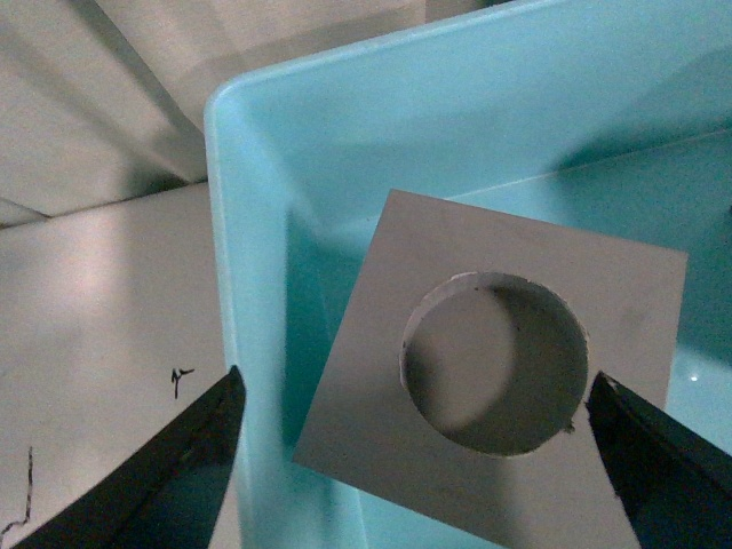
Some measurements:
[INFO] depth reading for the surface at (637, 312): 12.4 cm
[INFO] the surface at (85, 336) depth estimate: 24.5 cm
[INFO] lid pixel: lid not found
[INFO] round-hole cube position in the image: (492, 379)
